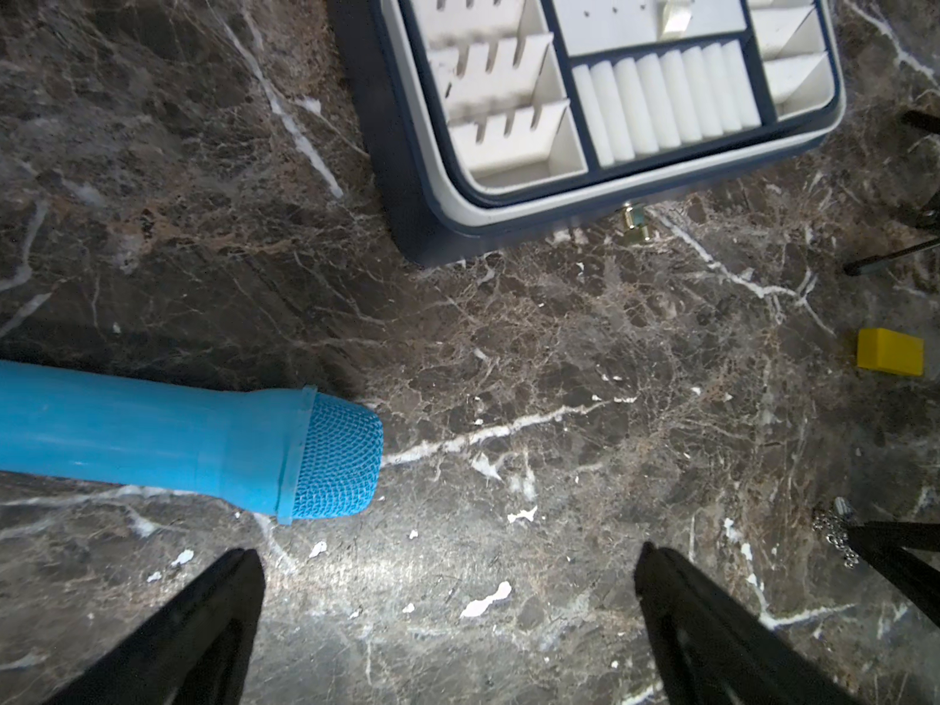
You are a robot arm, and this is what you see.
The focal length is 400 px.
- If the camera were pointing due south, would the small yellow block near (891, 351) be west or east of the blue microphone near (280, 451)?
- west
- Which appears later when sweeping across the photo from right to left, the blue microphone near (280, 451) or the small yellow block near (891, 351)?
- the blue microphone
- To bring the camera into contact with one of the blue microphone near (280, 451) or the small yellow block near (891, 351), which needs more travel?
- the small yellow block
